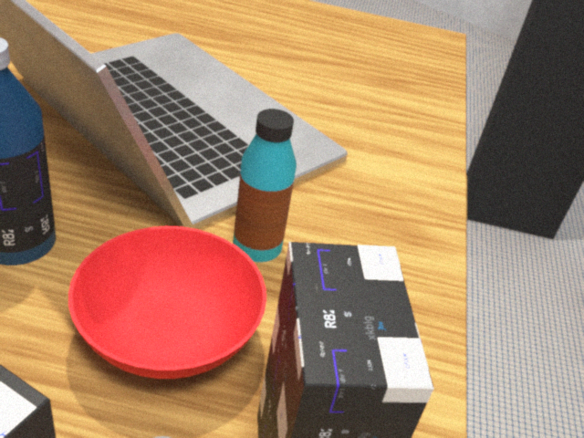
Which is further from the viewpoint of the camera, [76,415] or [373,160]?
[373,160]

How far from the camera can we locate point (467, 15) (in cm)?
270.4

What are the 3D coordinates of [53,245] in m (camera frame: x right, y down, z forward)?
(-0.209, 0.024, 0.594)

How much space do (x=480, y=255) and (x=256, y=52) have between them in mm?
916

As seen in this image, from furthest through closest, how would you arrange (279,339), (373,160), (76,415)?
(373,160), (76,415), (279,339)

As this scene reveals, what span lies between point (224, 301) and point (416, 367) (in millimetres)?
258

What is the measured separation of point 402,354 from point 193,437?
20.7 cm

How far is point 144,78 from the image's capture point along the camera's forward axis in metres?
0.809

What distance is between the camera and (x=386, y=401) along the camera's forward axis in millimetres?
322

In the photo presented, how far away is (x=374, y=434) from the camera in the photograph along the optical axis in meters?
0.341

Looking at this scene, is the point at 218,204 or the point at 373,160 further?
the point at 373,160

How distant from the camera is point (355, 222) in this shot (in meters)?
0.677

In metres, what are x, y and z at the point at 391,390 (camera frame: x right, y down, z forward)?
(0.046, 0.080, 0.316)

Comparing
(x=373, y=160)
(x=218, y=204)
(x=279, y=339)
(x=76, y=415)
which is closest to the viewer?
(x=279, y=339)

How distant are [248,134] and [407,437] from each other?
0.465 metres

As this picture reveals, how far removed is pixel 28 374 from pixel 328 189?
0.350 m

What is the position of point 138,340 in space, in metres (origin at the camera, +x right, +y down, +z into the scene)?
(-0.119, 0.094, 0.525)

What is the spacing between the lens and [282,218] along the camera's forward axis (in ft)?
1.940

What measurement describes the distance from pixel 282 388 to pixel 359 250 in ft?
0.289

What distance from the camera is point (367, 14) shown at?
1.077 m

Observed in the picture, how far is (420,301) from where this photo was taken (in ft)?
1.985

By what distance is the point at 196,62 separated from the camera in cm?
85.7
